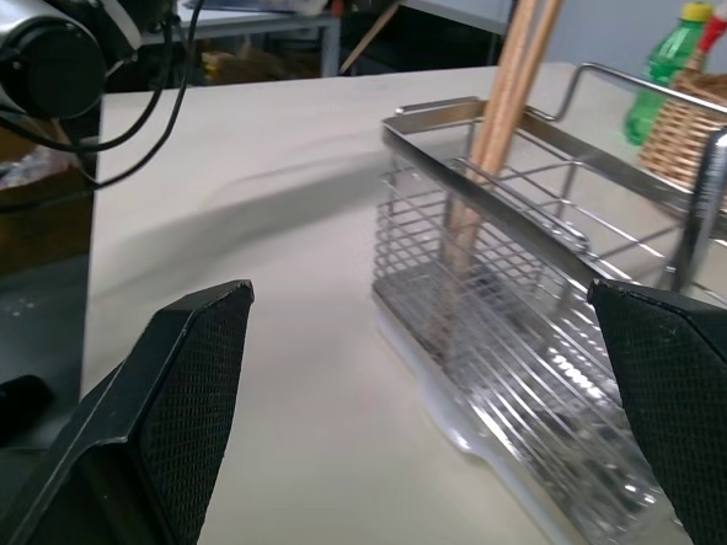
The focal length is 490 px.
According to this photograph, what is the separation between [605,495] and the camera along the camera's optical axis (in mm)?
201

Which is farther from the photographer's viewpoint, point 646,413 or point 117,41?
point 117,41

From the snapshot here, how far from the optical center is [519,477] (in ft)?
0.795

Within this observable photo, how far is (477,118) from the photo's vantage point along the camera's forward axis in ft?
0.937

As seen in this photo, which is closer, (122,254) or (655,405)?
(655,405)

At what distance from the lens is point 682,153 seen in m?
0.453

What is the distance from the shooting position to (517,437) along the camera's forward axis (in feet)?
0.779

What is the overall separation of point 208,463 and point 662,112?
1.824ft

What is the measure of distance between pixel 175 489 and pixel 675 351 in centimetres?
7.5

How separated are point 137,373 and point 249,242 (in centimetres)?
34.4

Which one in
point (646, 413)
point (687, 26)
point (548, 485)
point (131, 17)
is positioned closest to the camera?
point (646, 413)

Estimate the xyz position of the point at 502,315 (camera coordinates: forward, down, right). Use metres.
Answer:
(0.226, 0.020, 0.064)

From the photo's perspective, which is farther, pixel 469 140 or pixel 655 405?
pixel 469 140

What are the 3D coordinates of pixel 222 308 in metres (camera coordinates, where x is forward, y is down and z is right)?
(0.085, 0.006, -0.025)

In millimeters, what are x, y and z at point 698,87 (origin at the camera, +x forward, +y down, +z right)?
(531, -201, 363)

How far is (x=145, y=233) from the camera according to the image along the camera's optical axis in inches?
15.78

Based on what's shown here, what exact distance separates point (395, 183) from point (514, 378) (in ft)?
0.412

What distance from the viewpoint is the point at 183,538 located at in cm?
6.7

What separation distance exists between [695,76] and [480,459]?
49.4 cm

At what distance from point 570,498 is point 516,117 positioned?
0.637 feet

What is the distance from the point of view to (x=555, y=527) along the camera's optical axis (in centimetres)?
23.1

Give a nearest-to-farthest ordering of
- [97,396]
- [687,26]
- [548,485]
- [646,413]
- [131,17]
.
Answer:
1. [97,396]
2. [646,413]
3. [548,485]
4. [131,17]
5. [687,26]

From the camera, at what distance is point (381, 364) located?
31.2 cm
